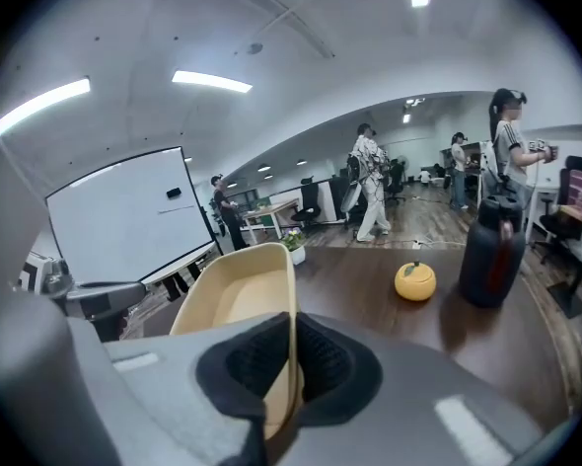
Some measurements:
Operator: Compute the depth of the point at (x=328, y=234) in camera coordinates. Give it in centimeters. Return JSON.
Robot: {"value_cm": 282.6}
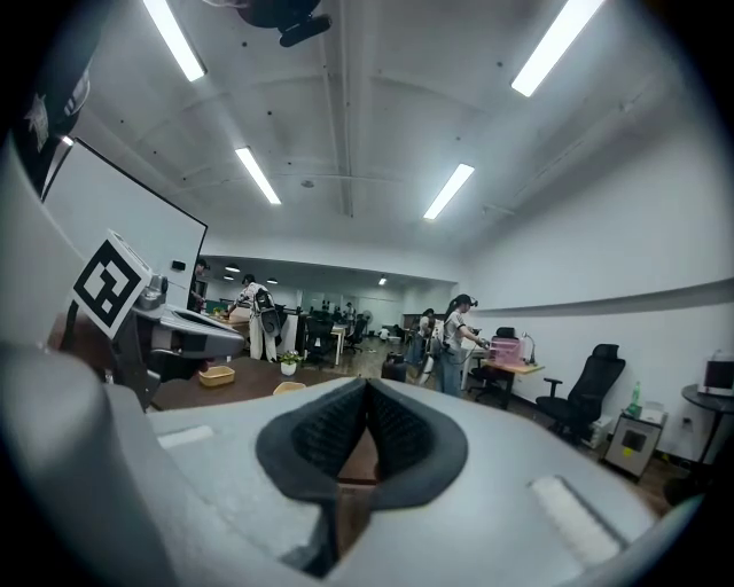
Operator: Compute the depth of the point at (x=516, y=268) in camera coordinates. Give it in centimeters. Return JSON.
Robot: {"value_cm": 225.8}
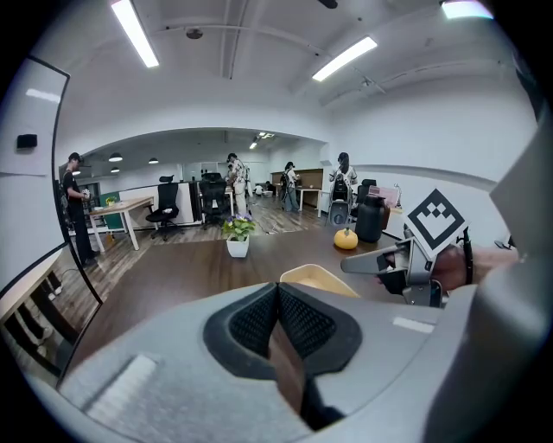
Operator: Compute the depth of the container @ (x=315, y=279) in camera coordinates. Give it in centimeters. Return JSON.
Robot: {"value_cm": 31.0}
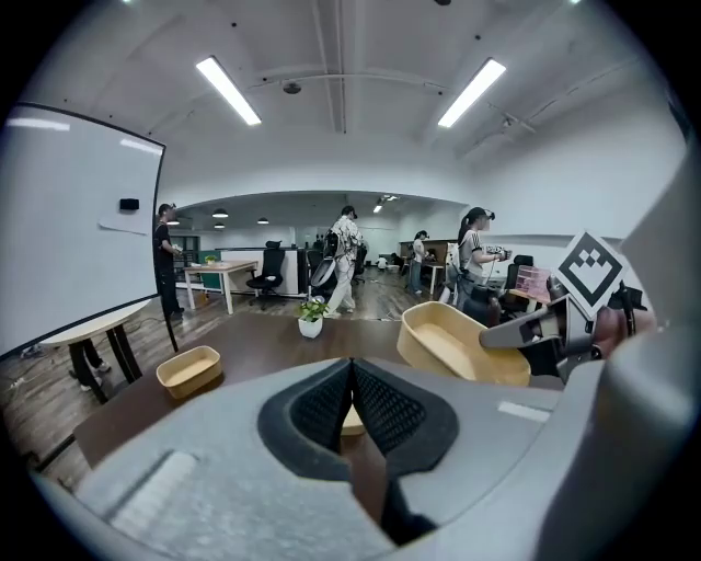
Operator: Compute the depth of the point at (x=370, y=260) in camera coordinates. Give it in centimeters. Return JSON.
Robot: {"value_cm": 551.1}
